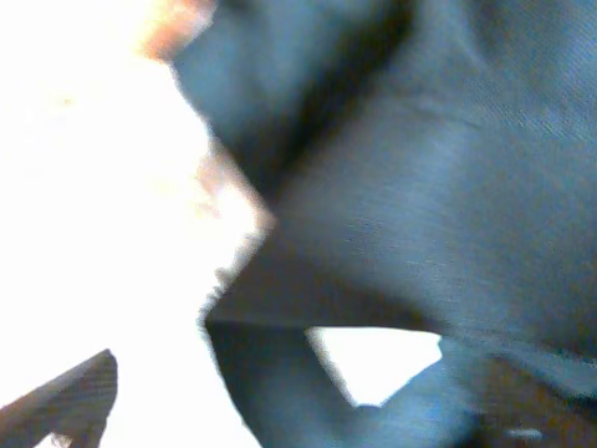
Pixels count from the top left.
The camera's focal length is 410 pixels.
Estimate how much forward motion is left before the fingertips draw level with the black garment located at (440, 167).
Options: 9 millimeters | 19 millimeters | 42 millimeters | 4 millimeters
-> 42 millimeters
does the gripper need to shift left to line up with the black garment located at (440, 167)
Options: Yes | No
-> No
